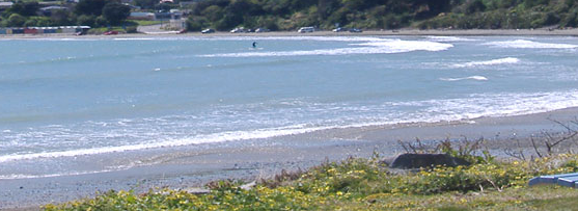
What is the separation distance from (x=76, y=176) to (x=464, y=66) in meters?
28.8

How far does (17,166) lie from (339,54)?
41.1 metres

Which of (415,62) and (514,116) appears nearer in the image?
(514,116)

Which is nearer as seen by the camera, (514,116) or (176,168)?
(176,168)

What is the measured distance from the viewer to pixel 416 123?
69.6ft

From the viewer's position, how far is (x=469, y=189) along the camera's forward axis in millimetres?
8999

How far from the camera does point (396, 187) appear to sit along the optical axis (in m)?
9.29

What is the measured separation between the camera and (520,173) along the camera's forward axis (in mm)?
9433

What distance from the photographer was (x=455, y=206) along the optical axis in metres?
7.73

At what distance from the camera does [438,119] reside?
22.0m

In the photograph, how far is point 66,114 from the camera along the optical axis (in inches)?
1000

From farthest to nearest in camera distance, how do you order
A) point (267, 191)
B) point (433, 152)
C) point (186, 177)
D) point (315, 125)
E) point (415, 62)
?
point (415, 62) → point (315, 125) → point (186, 177) → point (433, 152) → point (267, 191)

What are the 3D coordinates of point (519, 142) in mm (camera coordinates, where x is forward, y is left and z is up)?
(16845, -3546, -572)

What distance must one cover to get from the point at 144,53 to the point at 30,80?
89.1 ft

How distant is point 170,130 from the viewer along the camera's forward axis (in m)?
21.3

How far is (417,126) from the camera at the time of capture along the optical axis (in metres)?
20.6

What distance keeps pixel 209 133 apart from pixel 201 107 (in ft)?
20.3

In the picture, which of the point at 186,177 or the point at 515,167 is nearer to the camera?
the point at 515,167

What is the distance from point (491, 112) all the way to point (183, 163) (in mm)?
8941

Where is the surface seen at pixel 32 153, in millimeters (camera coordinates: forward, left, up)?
(17983, 4248, -791)

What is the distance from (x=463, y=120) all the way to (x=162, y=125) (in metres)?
6.11

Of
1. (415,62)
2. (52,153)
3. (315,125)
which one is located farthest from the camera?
(415,62)

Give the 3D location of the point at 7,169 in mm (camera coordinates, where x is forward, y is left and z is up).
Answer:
(15967, 4136, -946)
